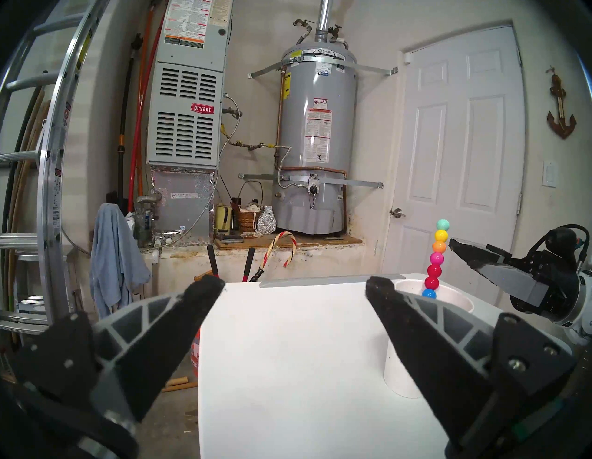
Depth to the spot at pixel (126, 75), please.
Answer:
around 127.9 centimeters
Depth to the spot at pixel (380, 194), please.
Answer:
around 168.5 centimeters
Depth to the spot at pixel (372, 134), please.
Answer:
around 171.7 centimeters
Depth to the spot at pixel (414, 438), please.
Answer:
around 18.0 centimeters
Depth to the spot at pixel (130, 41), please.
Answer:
around 119.7 centimeters
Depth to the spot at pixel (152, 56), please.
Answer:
around 126.1 centimeters
